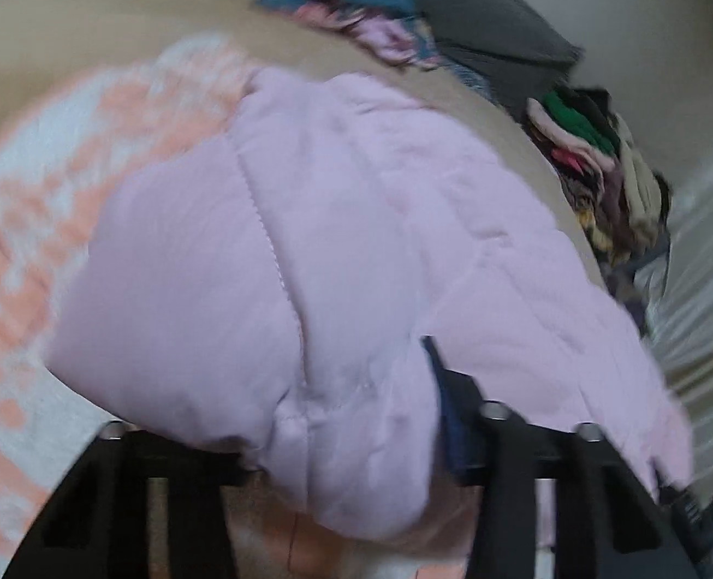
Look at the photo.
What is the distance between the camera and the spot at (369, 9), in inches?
25.2 inches from the camera.

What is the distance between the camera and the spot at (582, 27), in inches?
45.7 inches from the camera.

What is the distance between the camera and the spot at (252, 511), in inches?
4.4 inches from the camera.

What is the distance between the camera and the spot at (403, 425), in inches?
3.3 inches from the camera.

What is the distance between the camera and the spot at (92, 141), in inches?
6.9 inches from the camera.

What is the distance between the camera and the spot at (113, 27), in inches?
10.4 inches from the camera.

